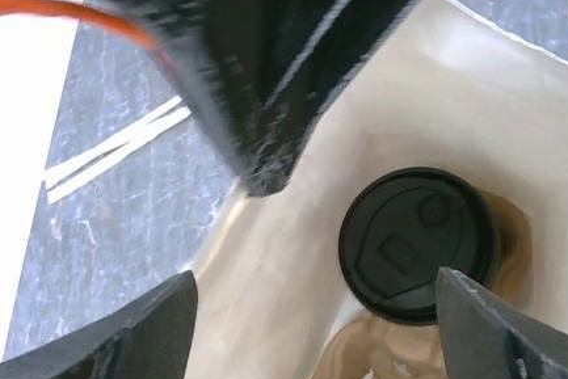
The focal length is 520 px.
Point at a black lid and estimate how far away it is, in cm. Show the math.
Location: (420, 220)
Edges: (350, 288), (483, 199)
Span in the image = sqrt((483 - 350)^2 + (288 - 199)^2) = 160 px
Real span: about 8.8 cm
Distance from the camera = focal length * real span / span in the image = 520 * 8.8 / 160 = 28.6 cm
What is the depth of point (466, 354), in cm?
12.0
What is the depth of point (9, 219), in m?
0.645
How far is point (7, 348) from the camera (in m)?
0.626
